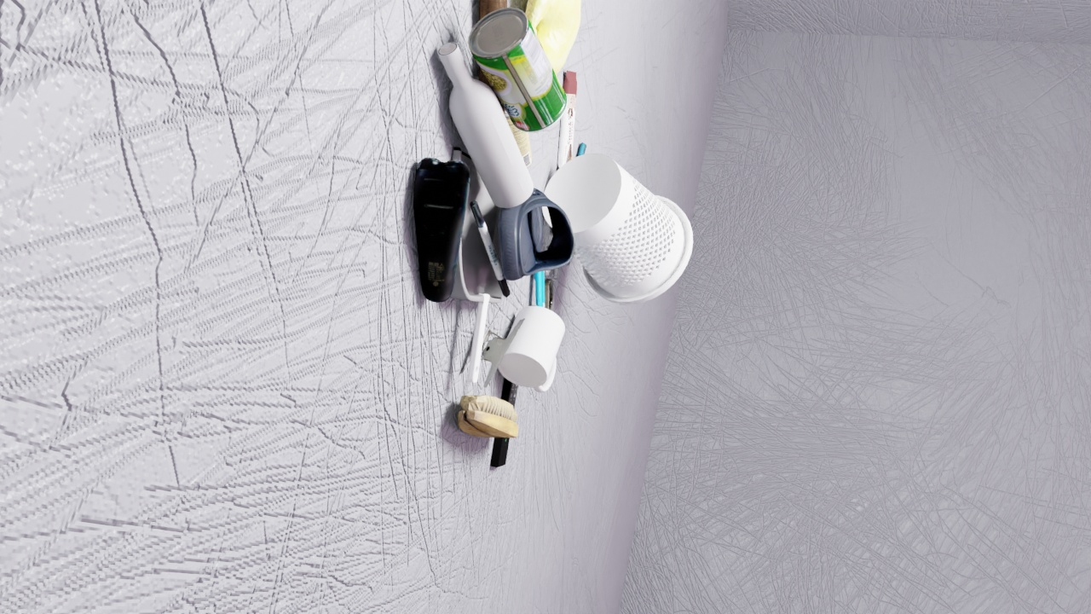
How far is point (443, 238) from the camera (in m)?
0.767
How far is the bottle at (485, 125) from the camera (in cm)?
83.5
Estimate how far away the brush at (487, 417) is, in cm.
100.3
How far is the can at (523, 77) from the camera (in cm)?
82.3
